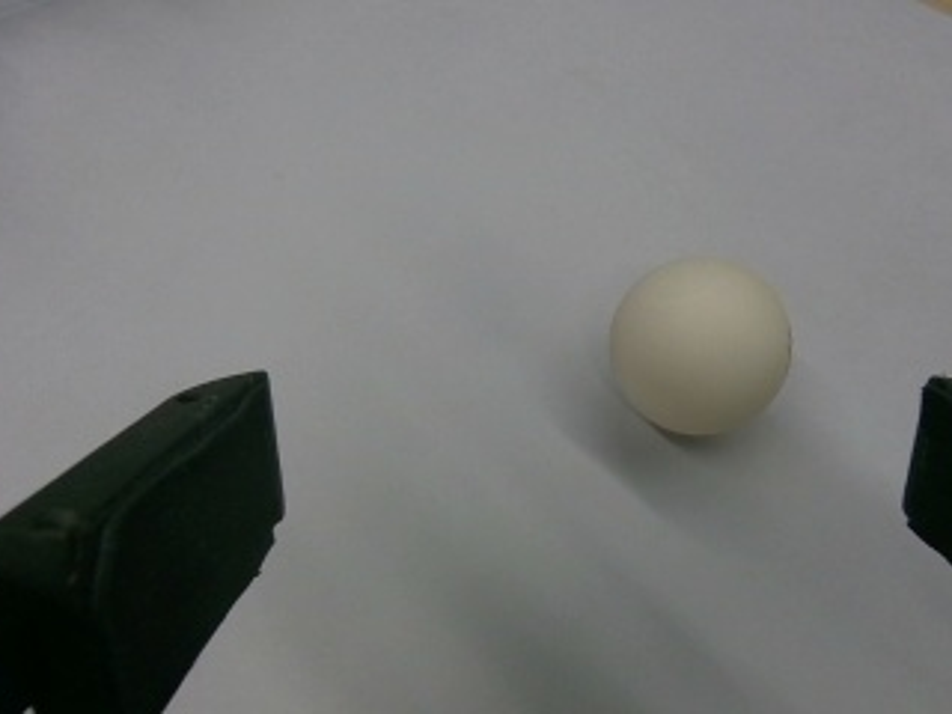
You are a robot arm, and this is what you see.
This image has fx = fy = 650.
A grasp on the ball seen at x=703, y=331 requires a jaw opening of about 4 centimetres.
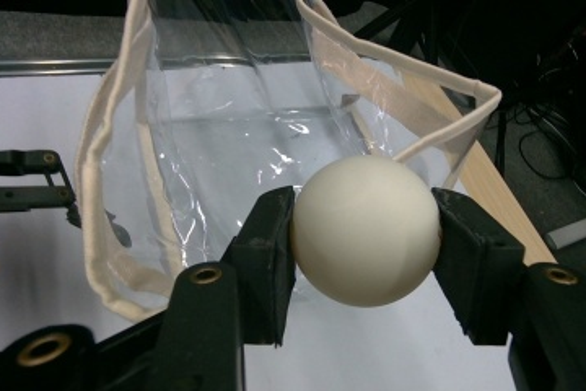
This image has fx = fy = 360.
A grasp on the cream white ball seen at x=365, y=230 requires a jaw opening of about 4 centimetres.
